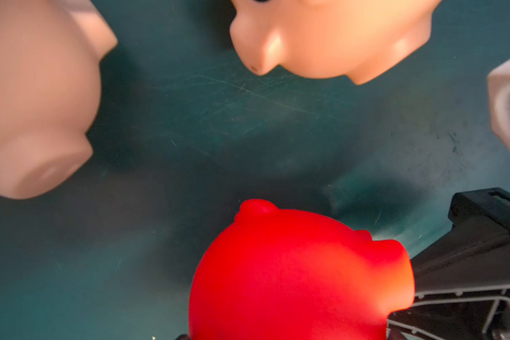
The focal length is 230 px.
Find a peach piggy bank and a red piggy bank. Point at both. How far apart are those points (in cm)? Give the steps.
Peach piggy bank: pixel (326, 34), depth ≈ 8.2 cm
Red piggy bank: pixel (299, 287), depth ≈ 8.8 cm
Gap across the image ≈ 8.9 cm
Depth gap = 8.8 - 8.2 = 0.6 cm
Distance = √(gap across the image² + depth gap²) = √(8.9² + 0.6²) = 8.9 cm
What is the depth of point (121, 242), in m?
0.140
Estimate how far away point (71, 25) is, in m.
0.074
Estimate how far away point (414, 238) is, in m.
0.208
